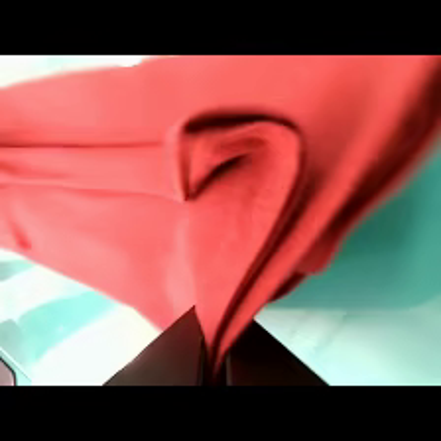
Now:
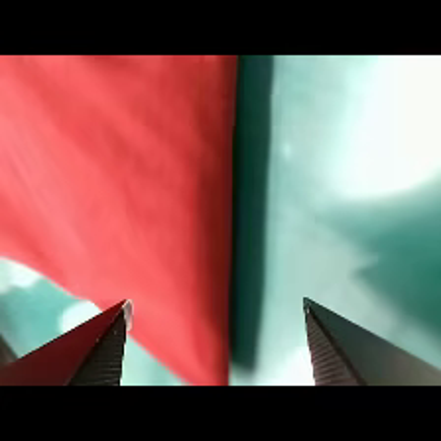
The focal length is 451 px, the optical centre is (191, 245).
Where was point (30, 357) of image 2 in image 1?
on the gripper
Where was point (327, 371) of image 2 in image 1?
on the gripper
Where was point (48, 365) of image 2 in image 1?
on the gripper
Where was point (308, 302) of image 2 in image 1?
on the gripper
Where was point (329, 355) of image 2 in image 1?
on the gripper
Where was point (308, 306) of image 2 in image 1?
on the gripper
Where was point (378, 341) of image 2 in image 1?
on the gripper
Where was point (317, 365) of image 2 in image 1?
on the gripper
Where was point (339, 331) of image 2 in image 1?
on the gripper
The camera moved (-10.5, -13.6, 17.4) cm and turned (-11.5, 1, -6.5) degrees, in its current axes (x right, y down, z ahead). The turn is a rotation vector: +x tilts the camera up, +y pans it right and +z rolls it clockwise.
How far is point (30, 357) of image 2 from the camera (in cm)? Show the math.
Same point in image 1: it moves with the camera, so can't triangulate
Depth by eye ~ 12.0 cm
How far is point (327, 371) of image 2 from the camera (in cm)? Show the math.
Same point in image 1: it moves with the camera, so can't triangulate
Depth by eye ~ 14.0 cm
